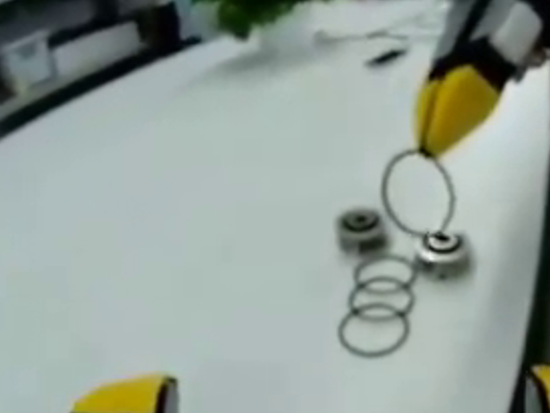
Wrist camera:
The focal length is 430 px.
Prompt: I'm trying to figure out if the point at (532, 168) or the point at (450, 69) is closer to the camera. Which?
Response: The point at (450, 69), by the look of it.

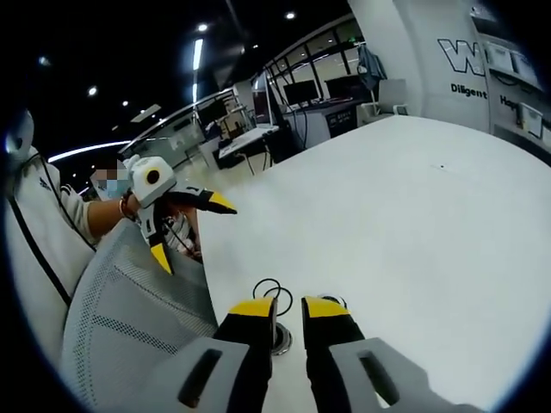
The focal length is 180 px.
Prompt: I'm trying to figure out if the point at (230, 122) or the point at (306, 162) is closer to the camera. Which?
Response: The point at (306, 162), by the look of it.

